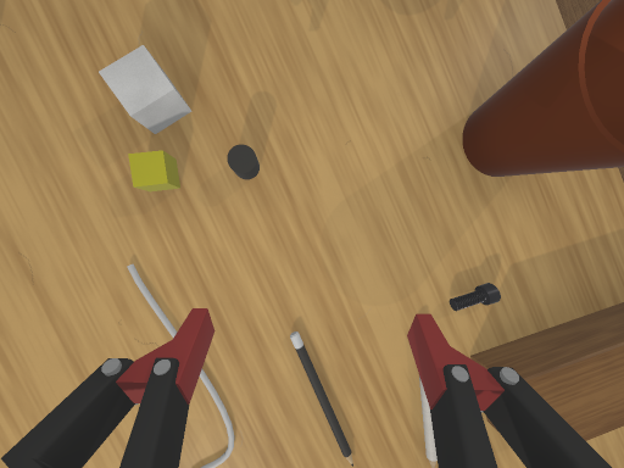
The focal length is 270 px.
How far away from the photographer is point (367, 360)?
208 millimetres

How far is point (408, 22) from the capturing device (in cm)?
20.7

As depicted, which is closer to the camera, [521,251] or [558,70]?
[558,70]

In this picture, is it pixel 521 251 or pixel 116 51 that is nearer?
pixel 116 51

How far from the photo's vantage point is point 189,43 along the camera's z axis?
191mm

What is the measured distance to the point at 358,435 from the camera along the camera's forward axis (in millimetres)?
208

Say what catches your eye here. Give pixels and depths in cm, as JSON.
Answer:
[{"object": "pen", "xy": [321, 395], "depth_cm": 19.7}, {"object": "bolt", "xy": [477, 296], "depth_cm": 20.4}, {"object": "block", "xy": [154, 171], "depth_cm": 17.0}, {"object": "cup", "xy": [558, 105], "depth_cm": 12.9}, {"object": "cap", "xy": [243, 161], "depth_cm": 17.4}]

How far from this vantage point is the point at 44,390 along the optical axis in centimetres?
18.5

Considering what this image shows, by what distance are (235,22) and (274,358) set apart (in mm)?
249

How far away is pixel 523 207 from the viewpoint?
0.719ft

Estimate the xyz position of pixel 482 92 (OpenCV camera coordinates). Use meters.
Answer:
(0.136, -0.114, 0.214)

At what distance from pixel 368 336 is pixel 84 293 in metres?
0.208

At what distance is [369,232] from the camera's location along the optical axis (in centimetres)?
20.6

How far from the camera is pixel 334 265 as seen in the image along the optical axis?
204 millimetres

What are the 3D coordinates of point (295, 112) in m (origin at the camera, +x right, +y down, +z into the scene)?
(-0.012, -0.091, 0.199)

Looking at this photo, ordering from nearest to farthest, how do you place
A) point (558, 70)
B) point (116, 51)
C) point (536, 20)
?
point (558, 70) < point (116, 51) < point (536, 20)

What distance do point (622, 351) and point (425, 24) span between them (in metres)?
0.275

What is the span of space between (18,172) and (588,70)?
37.7cm
